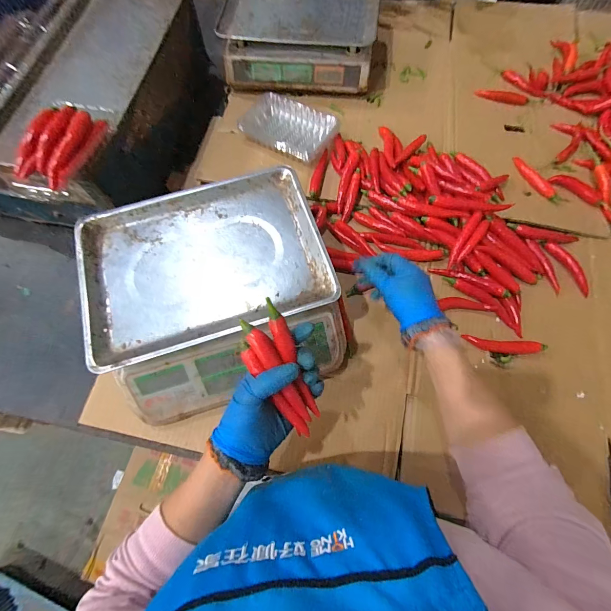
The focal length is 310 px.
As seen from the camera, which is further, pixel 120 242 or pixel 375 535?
pixel 120 242

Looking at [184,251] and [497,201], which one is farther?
[497,201]

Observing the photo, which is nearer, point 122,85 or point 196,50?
point 122,85

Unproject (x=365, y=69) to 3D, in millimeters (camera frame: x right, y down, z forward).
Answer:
(124, -493, 667)

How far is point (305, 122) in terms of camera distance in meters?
0.656

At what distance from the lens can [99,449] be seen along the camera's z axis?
1207 mm

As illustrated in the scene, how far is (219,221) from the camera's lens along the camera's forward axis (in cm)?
48.2

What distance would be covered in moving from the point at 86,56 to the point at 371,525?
2.555 ft

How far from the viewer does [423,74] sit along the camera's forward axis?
73.3 centimetres

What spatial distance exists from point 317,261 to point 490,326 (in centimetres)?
31.3

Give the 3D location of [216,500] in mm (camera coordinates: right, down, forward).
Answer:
(-92, 200, 320)

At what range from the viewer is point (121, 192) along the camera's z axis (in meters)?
0.515

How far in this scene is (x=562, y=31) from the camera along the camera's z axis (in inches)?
29.38

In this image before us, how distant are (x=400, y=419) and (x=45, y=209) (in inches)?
27.80

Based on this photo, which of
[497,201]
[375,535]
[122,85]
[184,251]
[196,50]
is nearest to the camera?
[375,535]

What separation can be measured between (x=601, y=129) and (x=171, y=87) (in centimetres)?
85.0

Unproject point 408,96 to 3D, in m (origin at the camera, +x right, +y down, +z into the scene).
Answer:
(0.228, -0.465, 0.709)

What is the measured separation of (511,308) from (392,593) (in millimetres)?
475

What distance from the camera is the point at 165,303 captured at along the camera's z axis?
43.5cm

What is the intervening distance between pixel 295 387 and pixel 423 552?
0.166m

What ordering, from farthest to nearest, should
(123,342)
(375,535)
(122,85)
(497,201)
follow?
1. (497,201)
2. (122,85)
3. (123,342)
4. (375,535)

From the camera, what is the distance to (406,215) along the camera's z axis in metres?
0.567

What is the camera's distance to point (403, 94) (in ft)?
2.339
